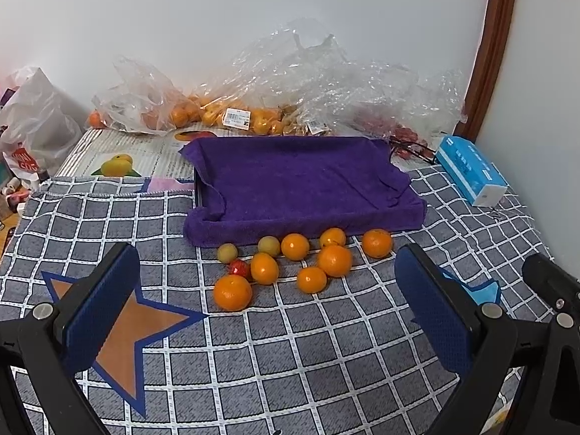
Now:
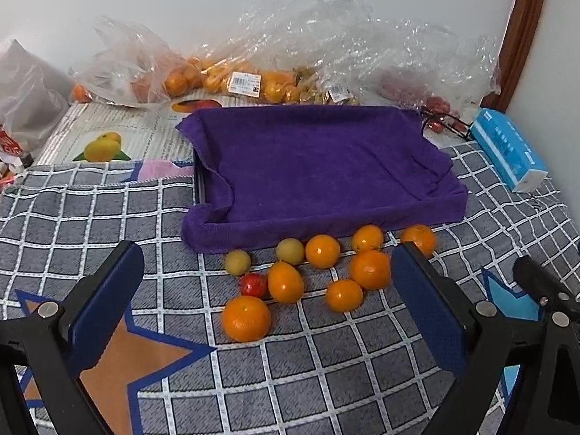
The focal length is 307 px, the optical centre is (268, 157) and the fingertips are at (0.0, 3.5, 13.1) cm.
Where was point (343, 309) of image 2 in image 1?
[311, 291]
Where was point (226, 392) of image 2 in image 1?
[214, 350]
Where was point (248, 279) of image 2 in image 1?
[234, 264]
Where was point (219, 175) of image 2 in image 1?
[214, 188]
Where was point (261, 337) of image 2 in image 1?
[243, 308]
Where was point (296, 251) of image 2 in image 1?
[274, 246]
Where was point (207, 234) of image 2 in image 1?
[203, 229]
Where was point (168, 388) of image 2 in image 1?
[168, 345]
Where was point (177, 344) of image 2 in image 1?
[177, 312]
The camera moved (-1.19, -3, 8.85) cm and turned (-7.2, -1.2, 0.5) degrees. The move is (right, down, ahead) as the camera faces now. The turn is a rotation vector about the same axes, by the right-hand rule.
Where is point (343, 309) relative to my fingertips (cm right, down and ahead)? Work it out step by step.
In image 1: (311, 291)
Lens distortion: too large to triangulate
Estimated depth ≈ 24.6 cm
Right of the camera ≈ 6.7 cm
Down from the camera ≈ 13.6 cm
From the fingertips = (right, down, depth) − fingertips = (6.7, 13.6, 24.6) − (0.0, 3.5, 13.1) = (6.7, 10.1, 11.5) cm
Is that point where the fingertips would close? no
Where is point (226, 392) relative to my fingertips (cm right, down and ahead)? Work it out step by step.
In image 1: (214, 350)
Lens distortion: too large to triangulate
Estimated depth ≈ 18.7 cm
Right of the camera ≈ -3.3 cm
Down from the camera ≈ 18.4 cm
From the fingertips = (right, down, depth) − fingertips = (-3.3, 18.4, 18.7) − (0.0, 3.5, 13.1) = (-3.3, 14.9, 5.6) cm
Is that point where the fingertips would close? no
